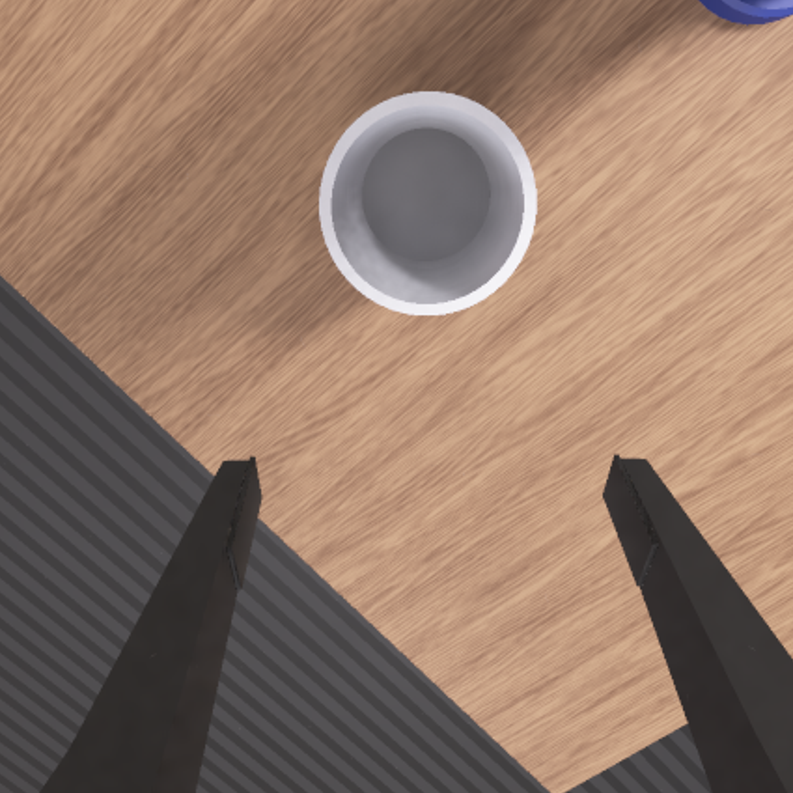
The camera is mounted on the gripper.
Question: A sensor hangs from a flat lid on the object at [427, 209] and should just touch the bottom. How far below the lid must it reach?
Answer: 0.108 m.

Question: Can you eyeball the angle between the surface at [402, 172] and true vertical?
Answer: 90°.

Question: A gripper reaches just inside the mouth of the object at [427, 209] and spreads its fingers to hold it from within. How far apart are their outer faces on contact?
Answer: 0.078 m.

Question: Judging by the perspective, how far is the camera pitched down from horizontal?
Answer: 69°.

